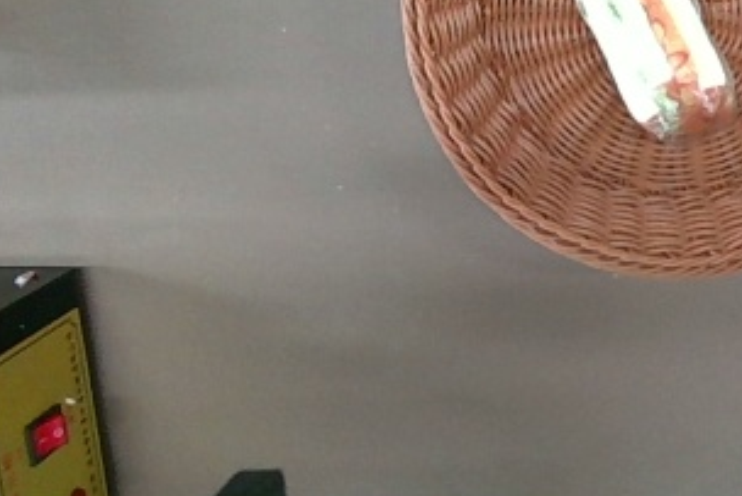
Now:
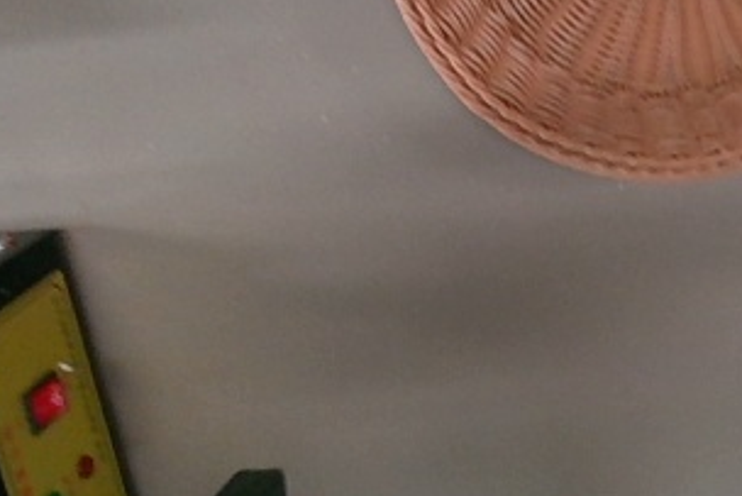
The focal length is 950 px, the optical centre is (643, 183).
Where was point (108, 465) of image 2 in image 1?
out of view
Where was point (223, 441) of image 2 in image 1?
[212, 485]
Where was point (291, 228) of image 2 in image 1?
[298, 287]
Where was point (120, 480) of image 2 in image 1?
out of view
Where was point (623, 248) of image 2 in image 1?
[613, 334]
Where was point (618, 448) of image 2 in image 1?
out of view
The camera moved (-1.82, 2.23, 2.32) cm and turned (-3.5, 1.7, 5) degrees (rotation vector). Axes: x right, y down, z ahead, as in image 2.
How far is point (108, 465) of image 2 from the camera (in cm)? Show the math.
Same point in image 1: out of view, so can't triangulate
Depth: about 59.6 cm
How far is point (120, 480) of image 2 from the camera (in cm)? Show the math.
Same point in image 1: out of view, so can't triangulate
Depth: about 60.8 cm
